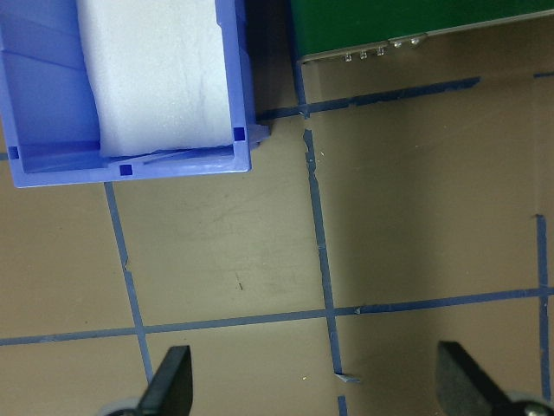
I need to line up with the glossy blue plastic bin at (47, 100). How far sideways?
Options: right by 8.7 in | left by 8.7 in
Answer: left by 8.7 in
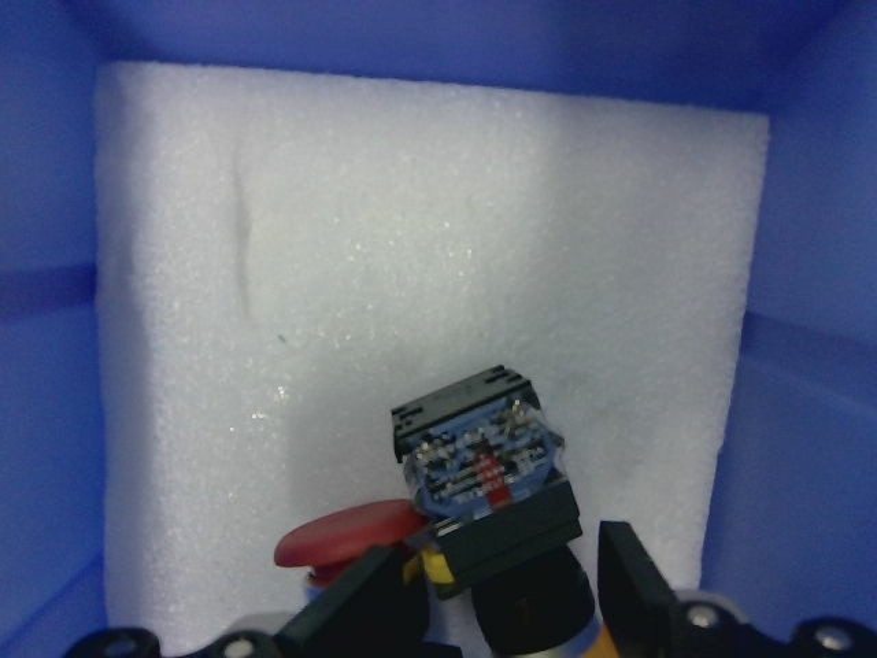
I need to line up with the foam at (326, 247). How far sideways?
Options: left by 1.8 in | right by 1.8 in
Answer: left by 1.8 in
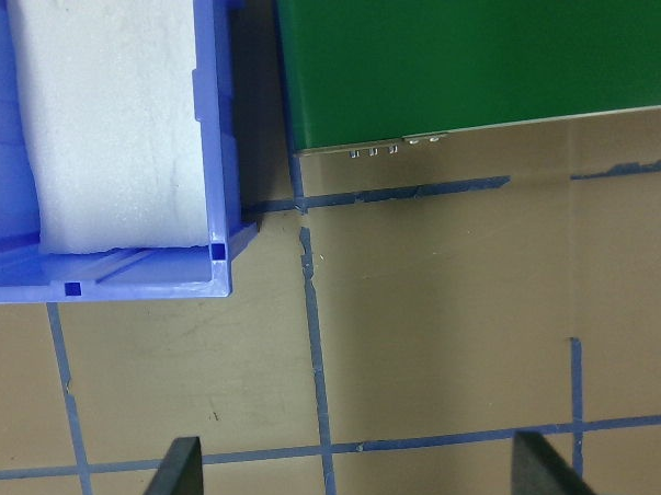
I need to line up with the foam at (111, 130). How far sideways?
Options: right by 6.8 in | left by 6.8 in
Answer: left by 6.8 in
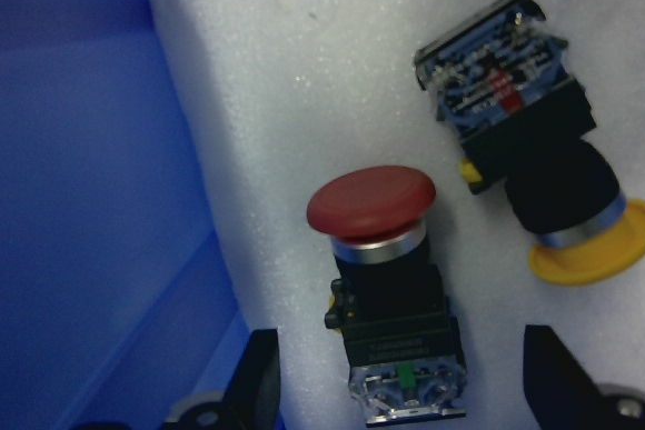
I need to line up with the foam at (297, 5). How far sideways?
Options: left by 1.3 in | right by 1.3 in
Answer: left by 1.3 in
